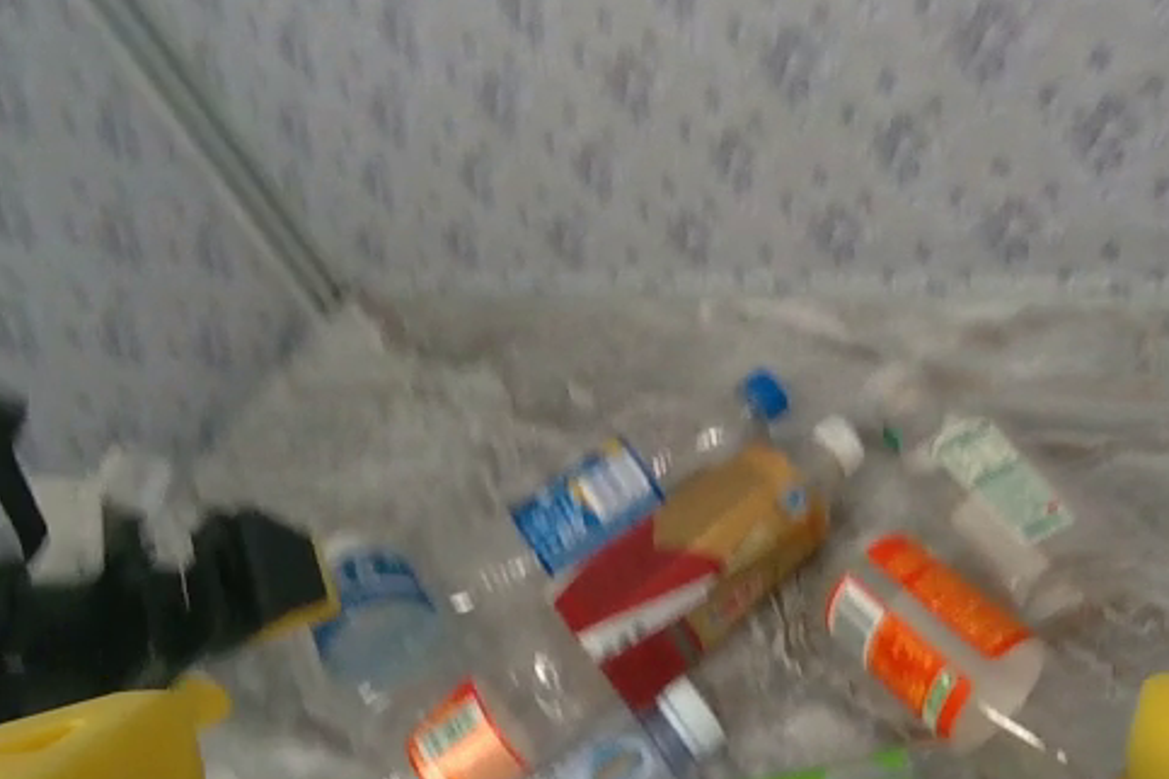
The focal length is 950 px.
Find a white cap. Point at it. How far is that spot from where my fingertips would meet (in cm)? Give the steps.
Where the fingertips would meet: at (664, 729), depth ≈ 9.3 cm
White cap: at (681, 702), depth ≈ 42.4 cm
Ahead = object depth - fingertip depth = 42.4 - 9.3 = 33.1 cm
Right of the fingertips ≈ 1.1 cm
Down from the fingertips ≈ 11.4 cm
Total distance = √(ahead² + right² + down²) = √(33.1² + 1.1² + 11.4²) = 35.0 cm
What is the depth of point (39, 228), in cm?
73.3
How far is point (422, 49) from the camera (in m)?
0.688
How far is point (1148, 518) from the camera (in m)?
0.456
